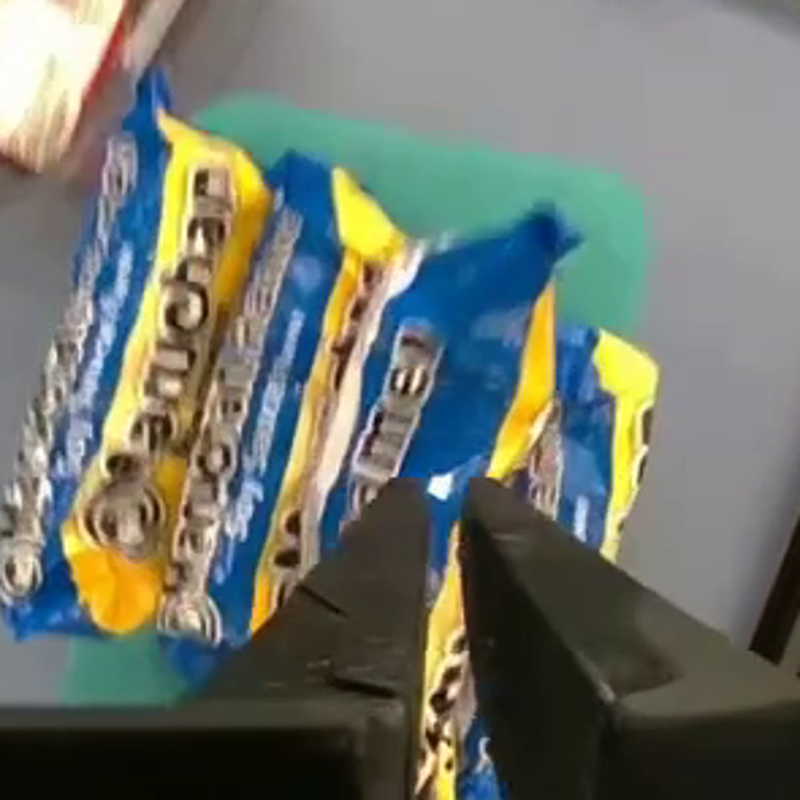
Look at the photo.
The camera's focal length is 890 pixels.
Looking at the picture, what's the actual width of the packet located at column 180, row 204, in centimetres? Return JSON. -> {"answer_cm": 3.4}
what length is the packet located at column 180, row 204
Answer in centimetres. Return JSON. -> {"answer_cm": 11.1}
